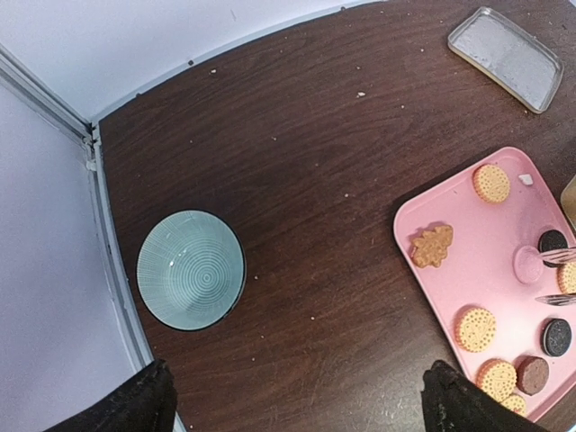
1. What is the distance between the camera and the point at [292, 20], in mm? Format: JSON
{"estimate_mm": 411}
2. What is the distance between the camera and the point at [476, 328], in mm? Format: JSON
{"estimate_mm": 262}
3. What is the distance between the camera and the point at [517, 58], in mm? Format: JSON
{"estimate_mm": 357}
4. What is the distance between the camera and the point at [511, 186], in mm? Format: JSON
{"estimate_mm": 305}
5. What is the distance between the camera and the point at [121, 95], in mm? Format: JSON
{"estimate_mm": 410}
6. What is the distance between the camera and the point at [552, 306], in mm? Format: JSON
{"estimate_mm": 264}
